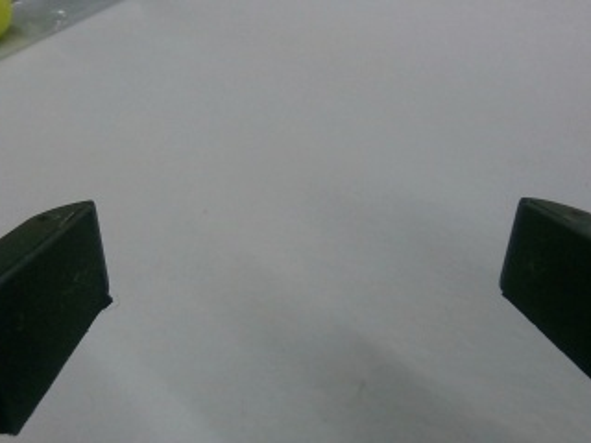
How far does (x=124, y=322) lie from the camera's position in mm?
153

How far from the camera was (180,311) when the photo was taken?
155 mm

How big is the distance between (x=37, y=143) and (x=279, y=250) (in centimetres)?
16.9

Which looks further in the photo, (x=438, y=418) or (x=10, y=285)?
(x=438, y=418)

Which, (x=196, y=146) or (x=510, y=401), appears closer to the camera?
(x=510, y=401)

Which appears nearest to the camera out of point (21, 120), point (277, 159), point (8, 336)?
point (8, 336)

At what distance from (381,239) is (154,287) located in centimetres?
9.7

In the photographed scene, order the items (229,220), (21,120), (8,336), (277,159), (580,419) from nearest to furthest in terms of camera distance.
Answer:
(8,336), (580,419), (229,220), (277,159), (21,120)

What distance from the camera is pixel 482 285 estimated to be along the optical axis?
0.154 metres

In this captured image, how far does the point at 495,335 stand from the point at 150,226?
148 mm

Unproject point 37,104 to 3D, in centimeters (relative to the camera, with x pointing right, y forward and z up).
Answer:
(-17.2, 25.8, 7.9)

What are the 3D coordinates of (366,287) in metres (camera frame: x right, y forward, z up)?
(0.027, 0.157, -0.025)

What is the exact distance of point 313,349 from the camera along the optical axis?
142 mm

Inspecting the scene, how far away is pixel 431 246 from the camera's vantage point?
16.7 cm

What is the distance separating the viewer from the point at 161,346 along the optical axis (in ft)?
0.479

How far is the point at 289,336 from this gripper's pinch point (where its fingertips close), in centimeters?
4.9

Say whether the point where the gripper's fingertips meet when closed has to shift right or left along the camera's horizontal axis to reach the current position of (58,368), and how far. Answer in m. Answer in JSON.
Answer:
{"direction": "left", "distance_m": 0.046}

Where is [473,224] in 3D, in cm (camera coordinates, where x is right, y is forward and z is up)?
(7.5, 17.3, -0.1)

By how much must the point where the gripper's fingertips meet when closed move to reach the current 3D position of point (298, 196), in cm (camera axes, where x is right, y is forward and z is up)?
(-0.2, 7.8, 1.8)

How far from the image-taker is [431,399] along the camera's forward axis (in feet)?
0.424

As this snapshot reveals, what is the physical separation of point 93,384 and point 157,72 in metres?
0.212

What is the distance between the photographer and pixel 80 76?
0.278m

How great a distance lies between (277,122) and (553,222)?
171 millimetres

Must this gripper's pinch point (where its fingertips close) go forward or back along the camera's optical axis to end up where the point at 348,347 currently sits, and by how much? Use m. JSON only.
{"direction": "forward", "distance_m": 0.029}

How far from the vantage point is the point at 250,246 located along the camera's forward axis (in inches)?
6.80

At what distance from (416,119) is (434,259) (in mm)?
93

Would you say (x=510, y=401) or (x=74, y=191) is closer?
(x=510, y=401)
